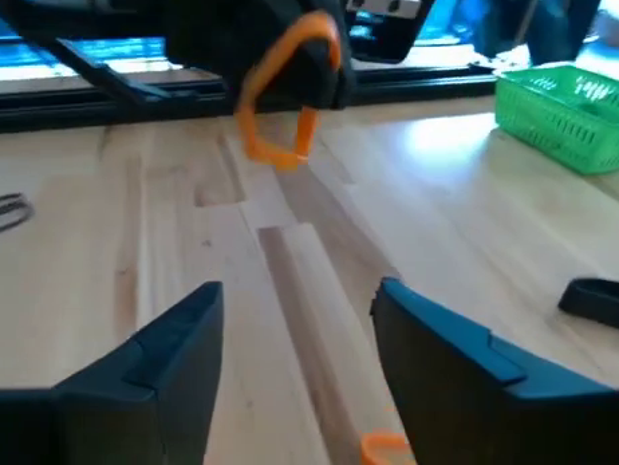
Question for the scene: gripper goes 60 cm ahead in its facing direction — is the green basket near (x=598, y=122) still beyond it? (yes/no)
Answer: No.
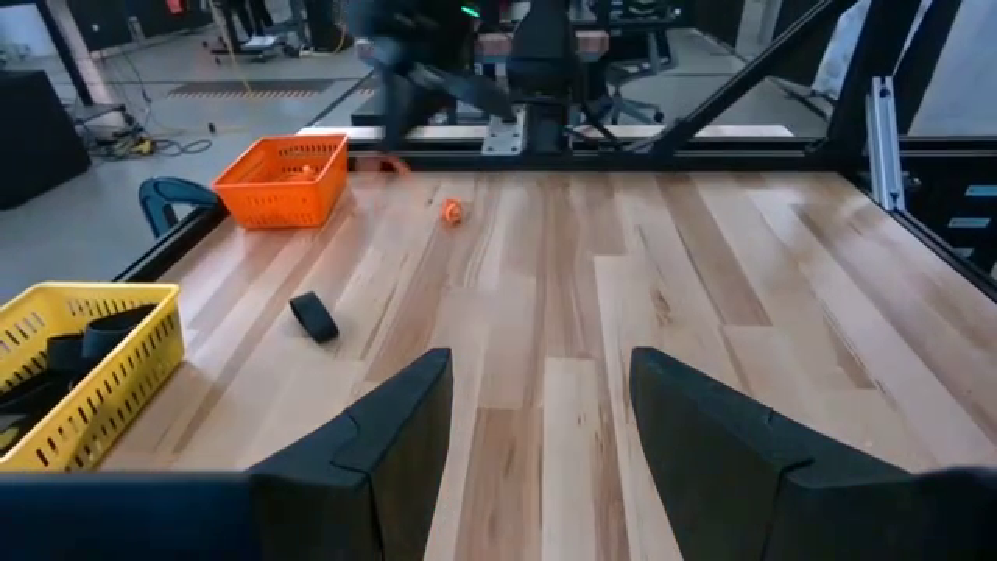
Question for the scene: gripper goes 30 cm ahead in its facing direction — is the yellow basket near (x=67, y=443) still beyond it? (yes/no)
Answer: No.
